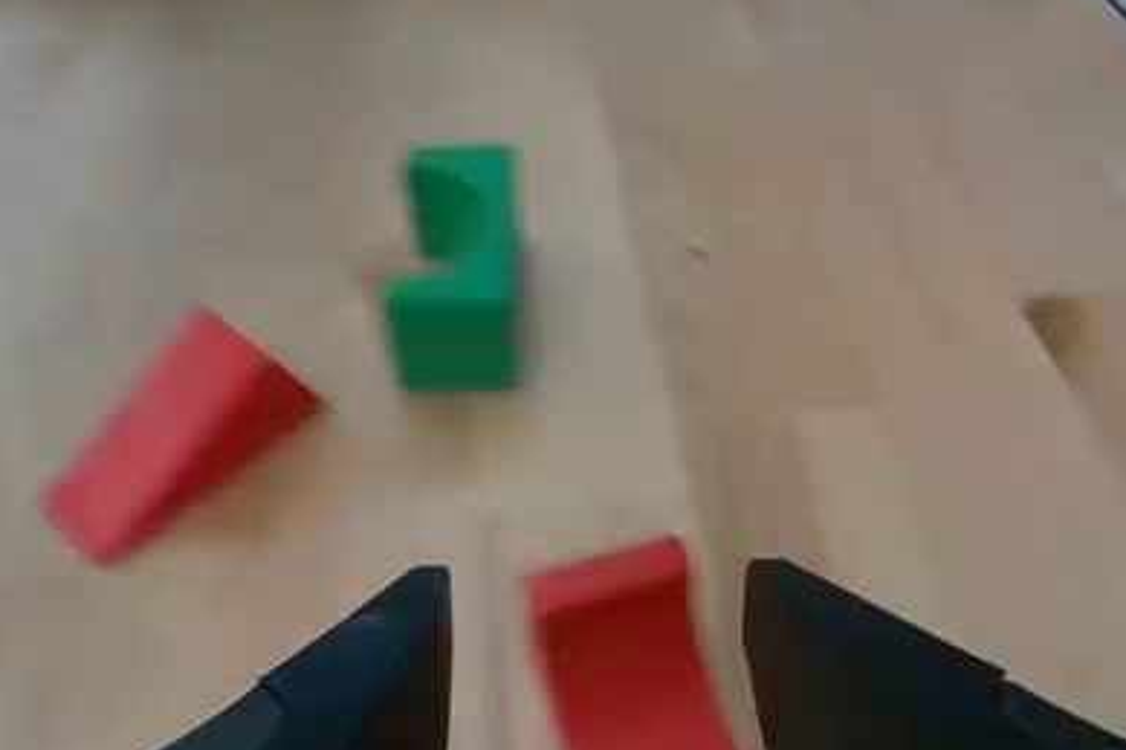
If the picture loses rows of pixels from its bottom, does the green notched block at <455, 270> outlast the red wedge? Yes.
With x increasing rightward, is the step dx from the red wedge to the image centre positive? Yes.
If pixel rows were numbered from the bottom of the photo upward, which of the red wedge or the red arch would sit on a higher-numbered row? The red wedge.
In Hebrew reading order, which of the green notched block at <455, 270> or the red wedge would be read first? The green notched block.
